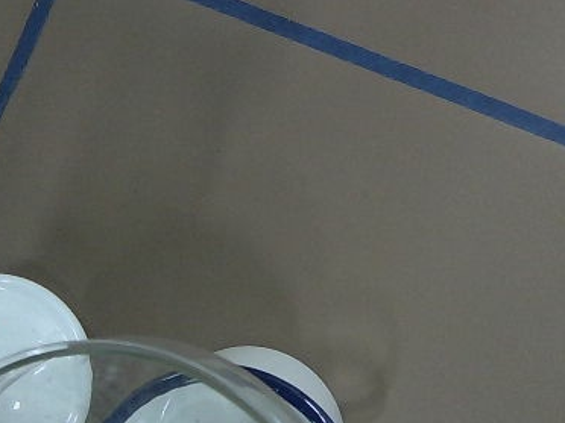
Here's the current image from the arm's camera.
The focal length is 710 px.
Estimate the distance from the camera to the point at (249,65). Use centimeters.

Close to 33.5 cm.

Depth of the point at (239,293) from the viewer in centimeters?

33.2 cm from the camera.

What is the direct line distance between the point at (93,185) and the point at (249,65) in centimeters?

roughly 9.5 cm

Between the point at (14,38) and the point at (316,241), how far is it in centimeters?

Estimated: 17.9 cm.

I'd like the distance from the camera to the point at (93,185). Use centimeters.

The depth is 34.2 cm.

How far are the point at (263,323) and the point at (444,244) from each other in centimeters?

Just about 9.1 cm.

Estimate the distance from the camera to the point at (444,244). Use centimeters.

The point at (444,244) sits about 32.2 cm away.

What's the camera depth reading for the point at (14,38) in centimeters?

It's roughly 35.2 cm from the lens.

